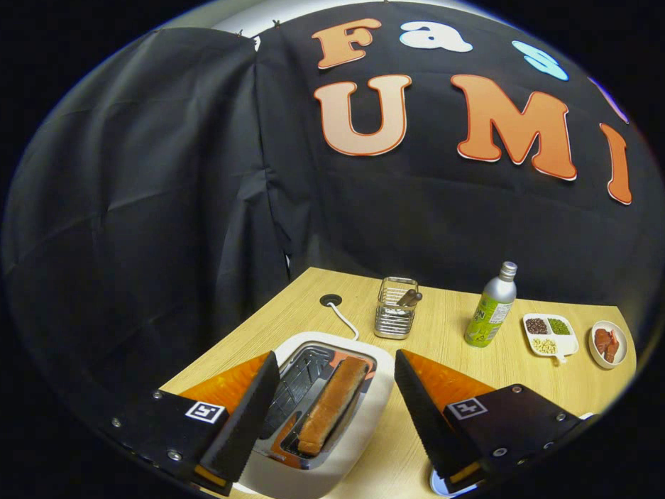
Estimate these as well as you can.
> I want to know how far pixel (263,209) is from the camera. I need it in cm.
The camera is 80.7 cm from pixel (263,209).
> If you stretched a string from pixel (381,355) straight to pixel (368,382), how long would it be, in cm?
3.5 cm
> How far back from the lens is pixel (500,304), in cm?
Close to 29.6 cm.
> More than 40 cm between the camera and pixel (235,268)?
Yep.
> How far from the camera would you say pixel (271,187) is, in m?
Roughly 0.807 m from the viewpoint.
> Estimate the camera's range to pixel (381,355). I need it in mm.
Its depth is about 184 mm.
